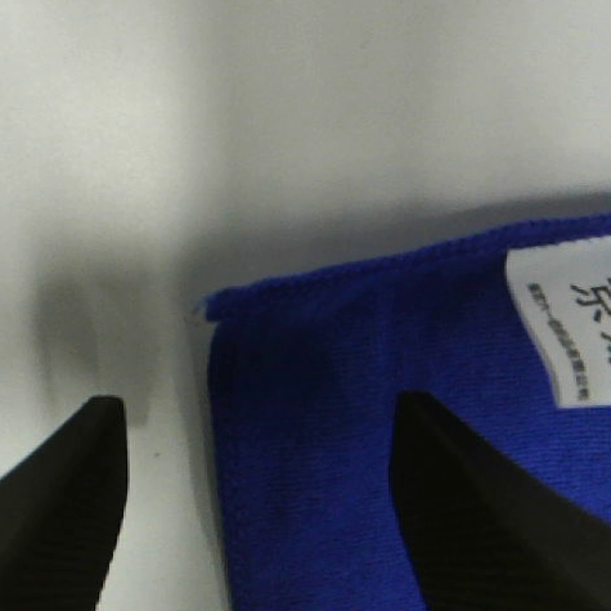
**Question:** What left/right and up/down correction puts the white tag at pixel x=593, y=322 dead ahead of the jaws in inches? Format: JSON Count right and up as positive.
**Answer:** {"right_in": 2.8, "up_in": 0.6}

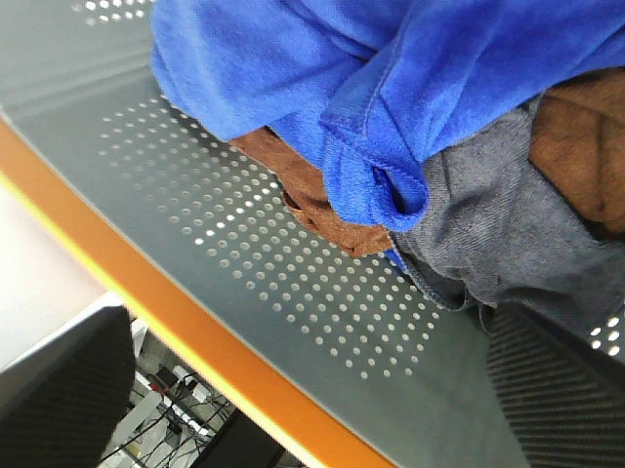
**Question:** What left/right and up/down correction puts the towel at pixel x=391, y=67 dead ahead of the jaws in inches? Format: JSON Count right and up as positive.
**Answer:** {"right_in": 1.5, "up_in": 2.2}

